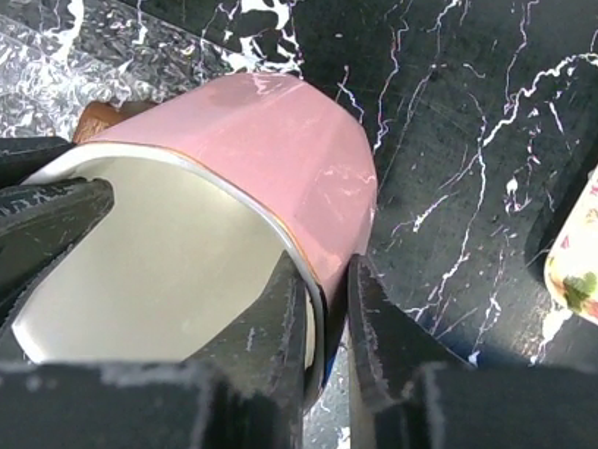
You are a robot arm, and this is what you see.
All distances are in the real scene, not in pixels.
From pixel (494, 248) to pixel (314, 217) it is 22 centimeters.
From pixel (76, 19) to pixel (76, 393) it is 33 centimeters.
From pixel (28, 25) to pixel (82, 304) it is 23 centimeters.
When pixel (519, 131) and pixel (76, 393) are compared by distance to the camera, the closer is pixel (76, 393).
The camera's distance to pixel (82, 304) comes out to 16 centimeters.
